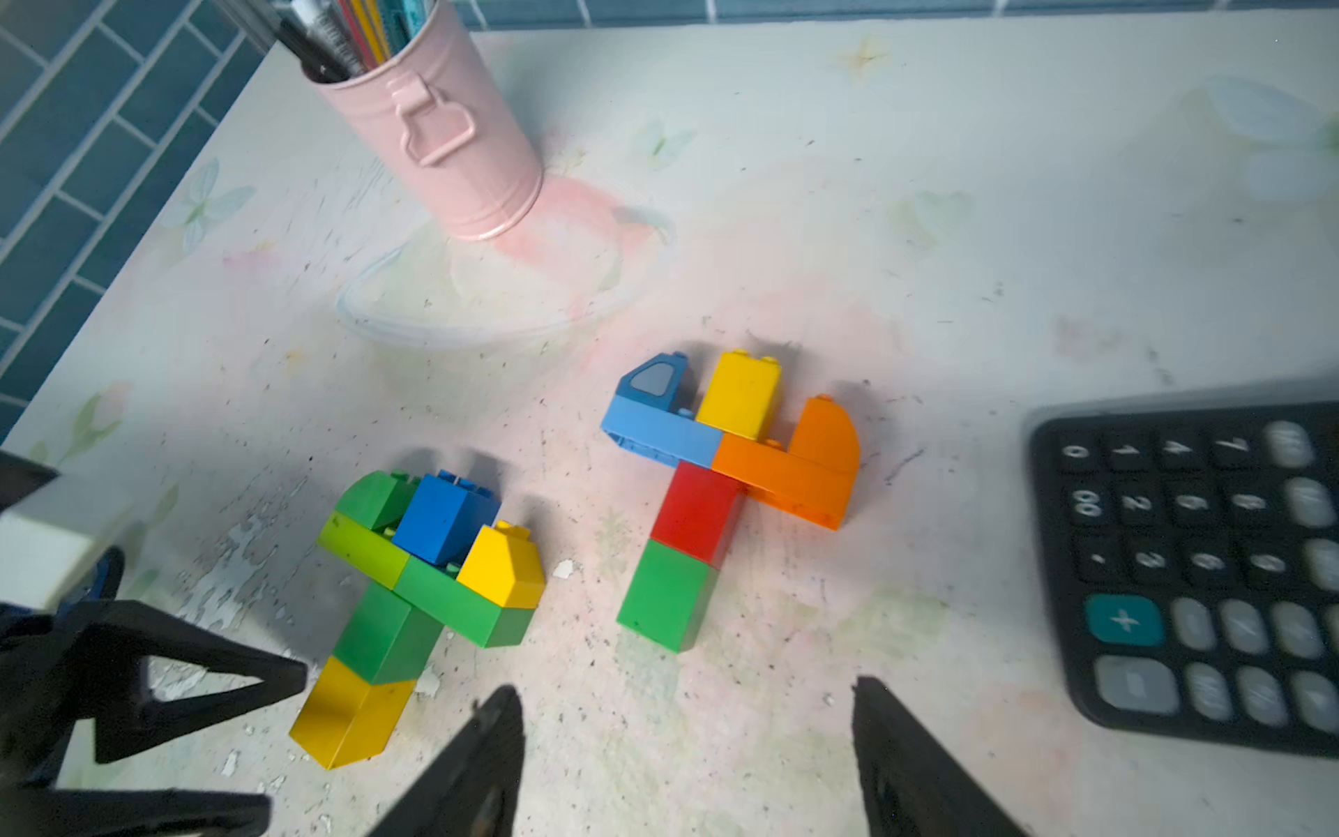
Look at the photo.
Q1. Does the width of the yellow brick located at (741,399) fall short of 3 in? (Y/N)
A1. Y

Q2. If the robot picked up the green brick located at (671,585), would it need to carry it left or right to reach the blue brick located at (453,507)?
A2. left

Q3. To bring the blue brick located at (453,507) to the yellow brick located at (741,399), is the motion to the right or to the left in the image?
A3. right

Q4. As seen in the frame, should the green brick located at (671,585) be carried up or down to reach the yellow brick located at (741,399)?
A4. up

